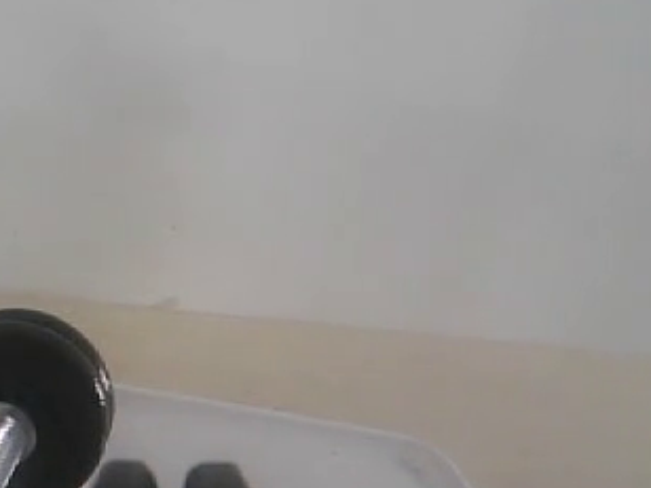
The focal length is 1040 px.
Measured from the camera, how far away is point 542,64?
32.51 inches

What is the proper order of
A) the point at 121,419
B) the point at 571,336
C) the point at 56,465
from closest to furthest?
the point at 56,465 < the point at 121,419 < the point at 571,336

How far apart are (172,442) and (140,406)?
3.9 cm

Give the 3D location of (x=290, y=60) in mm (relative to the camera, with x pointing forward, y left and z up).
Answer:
(730, 25, 127)

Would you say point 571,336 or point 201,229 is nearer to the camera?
point 201,229

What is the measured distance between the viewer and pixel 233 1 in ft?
2.274

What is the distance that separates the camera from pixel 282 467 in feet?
1.977

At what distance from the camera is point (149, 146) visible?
0.712 meters

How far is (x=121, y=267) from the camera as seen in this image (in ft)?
2.445

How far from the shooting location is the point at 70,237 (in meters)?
0.716

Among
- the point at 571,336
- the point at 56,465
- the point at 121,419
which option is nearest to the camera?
the point at 56,465

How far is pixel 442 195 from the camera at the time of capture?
0.843 meters

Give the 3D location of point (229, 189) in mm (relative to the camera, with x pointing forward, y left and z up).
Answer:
(755, 70, 40)

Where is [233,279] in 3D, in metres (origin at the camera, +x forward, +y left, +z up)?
(0.793, 0.070, -0.027)

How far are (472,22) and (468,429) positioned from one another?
0.959ft

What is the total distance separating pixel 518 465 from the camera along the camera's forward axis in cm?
72.2

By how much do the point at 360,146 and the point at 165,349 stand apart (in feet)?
0.699

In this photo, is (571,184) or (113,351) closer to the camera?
(113,351)

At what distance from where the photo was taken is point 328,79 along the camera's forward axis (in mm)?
750

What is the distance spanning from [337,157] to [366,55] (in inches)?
3.02

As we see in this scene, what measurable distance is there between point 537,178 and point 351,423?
11.45 inches

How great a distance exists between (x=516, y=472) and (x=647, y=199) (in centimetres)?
33.0
